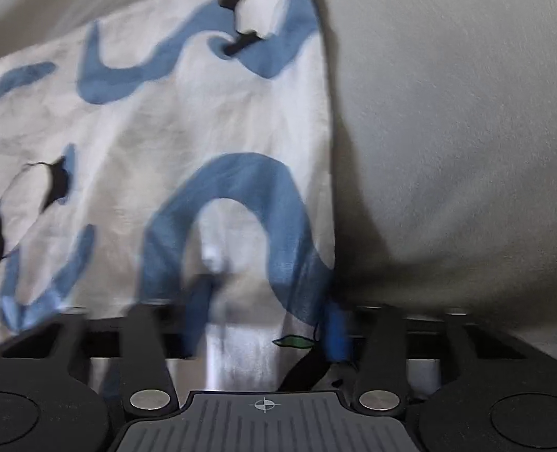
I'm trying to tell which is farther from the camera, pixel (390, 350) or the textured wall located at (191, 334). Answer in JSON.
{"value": null}
Give me the range from the camera to the cloth located at (136, 163). Answer in m. Answer in JSON.
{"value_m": 0.152}
